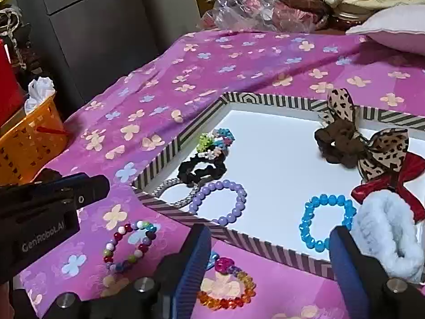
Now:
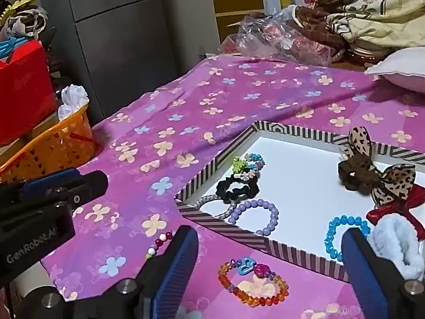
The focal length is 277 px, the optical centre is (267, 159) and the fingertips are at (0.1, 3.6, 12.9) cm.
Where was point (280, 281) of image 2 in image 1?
[245, 278]
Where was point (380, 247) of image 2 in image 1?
[366, 234]
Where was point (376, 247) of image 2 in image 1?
[362, 236]
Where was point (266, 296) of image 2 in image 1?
[229, 297]
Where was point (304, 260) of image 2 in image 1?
[272, 253]
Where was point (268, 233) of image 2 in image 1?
[233, 220]
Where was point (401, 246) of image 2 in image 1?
[393, 233]
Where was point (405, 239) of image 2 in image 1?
[399, 223]
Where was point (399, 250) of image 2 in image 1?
[390, 238]
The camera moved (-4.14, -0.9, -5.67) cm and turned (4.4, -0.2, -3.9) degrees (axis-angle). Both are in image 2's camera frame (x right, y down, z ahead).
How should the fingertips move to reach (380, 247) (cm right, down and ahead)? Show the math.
In image 1: (366, 234)
Lens distortion: too large to triangulate
Depth ≈ 26.7 cm
Right of the camera ≈ 12.0 cm
Down from the camera ≈ 9.4 cm
From the fingertips = (right, down, depth) − fingertips = (12.0, 9.4, 26.7) − (0.1, 3.6, 12.9) = (11.9, 5.8, 13.8) cm
Between the fingers? no
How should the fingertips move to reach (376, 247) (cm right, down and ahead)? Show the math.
In image 1: (362, 236)
Lens distortion: too large to triangulate
Depth ≈ 27.3 cm
Right of the camera ≈ 11.9 cm
Down from the camera ≈ 9.6 cm
From the fingertips = (right, down, depth) − fingertips = (11.9, 9.6, 27.3) − (0.1, 3.6, 12.9) = (11.8, 6.0, 14.4) cm
Between the fingers? no
